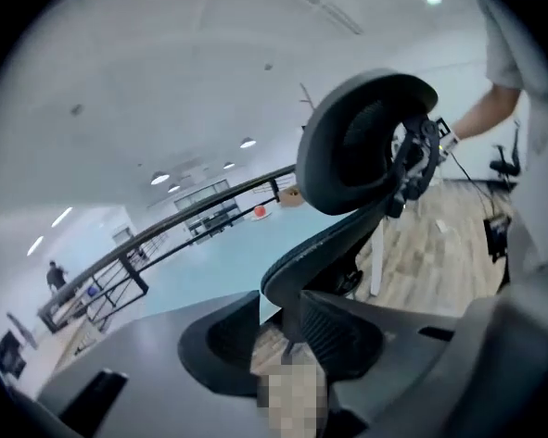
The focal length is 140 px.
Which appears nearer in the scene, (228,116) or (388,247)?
(388,247)

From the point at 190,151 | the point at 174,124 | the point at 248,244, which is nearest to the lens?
the point at 248,244

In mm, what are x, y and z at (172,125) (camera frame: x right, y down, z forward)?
(-2629, -2417, 2784)

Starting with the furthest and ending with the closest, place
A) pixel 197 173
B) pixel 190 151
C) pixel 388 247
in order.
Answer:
pixel 197 173 → pixel 190 151 → pixel 388 247

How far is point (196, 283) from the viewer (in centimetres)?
49.5

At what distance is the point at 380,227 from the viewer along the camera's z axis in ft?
2.221

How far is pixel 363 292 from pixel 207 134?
5.366m

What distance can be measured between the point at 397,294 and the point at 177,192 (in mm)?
7401

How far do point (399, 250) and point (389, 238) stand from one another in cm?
22.3

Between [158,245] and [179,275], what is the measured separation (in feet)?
19.057

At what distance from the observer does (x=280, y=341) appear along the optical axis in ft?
3.041

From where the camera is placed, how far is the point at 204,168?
5818mm

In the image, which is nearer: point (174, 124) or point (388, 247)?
point (388, 247)

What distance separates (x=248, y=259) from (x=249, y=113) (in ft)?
16.437

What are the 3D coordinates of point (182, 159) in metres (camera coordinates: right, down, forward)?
(-3.359, -2.182, 4.439)

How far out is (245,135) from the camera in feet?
16.470

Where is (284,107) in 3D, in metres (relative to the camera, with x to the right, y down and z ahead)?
(0.279, -3.318, 3.550)

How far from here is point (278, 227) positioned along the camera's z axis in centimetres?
71.5

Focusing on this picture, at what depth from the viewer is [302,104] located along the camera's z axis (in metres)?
3.208

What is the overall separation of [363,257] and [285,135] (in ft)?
14.156

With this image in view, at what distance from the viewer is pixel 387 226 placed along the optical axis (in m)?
1.495

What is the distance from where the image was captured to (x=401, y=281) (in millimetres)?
836

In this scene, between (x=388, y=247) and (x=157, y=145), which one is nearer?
(x=388, y=247)
